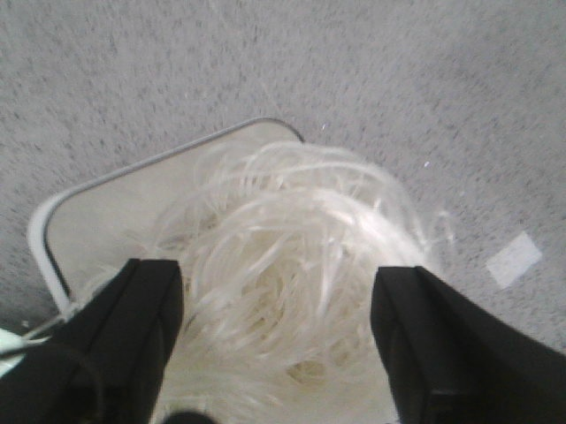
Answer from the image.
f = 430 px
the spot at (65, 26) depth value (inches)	10.7
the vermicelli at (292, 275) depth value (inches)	6.3
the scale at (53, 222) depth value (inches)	7.4
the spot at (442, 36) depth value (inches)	14.8
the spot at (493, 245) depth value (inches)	11.8
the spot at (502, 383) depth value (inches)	2.7
